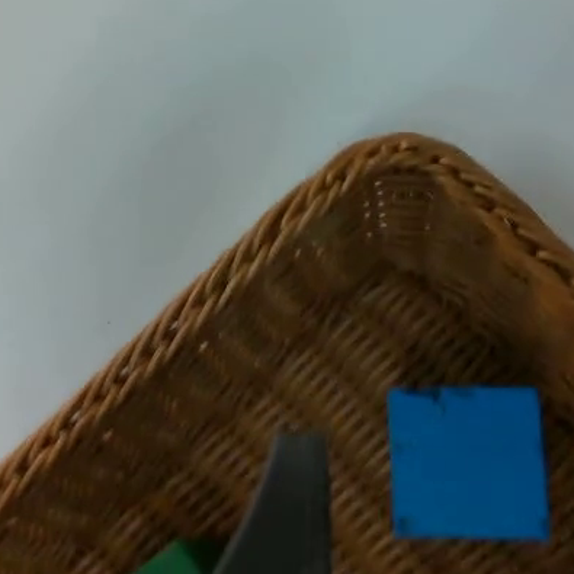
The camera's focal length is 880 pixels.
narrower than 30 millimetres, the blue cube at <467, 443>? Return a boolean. false
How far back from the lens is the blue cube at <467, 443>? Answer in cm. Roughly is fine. 30
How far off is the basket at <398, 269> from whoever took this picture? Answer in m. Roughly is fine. 0.37
